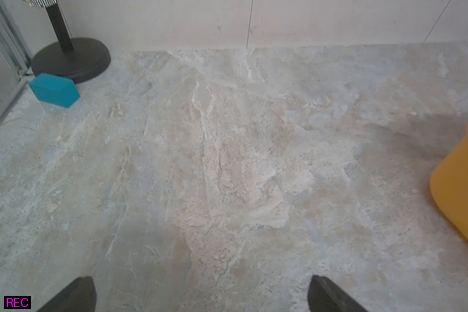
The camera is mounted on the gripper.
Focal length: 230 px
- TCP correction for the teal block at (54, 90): 7in left and 1in up
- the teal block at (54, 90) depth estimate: 11in
